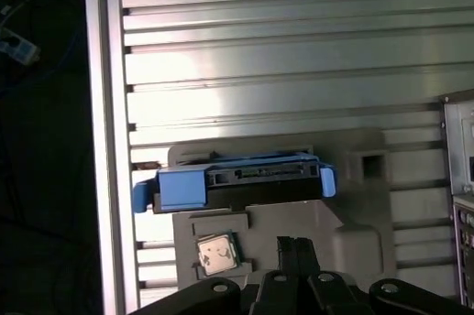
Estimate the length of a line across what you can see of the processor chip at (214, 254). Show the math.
Actual size ≈ 3.6 cm
Edge pixels: (199, 259), (235, 249)
Apparent size = sqrt((235 - 199)^2 + (259 - 249)^2) = 37 px
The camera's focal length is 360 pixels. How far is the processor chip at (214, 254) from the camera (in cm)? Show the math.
Distance = focal length * actual size / apparent size = 360 * 3.6 / 37 = 35.0 cm
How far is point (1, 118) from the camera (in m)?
1.156
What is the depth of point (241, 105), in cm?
37.1
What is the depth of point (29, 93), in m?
1.165
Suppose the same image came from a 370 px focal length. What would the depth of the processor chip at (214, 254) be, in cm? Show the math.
Distance = focal length * actual size / apparent size = 370 * 3.6 / 37 = 36.0 cm
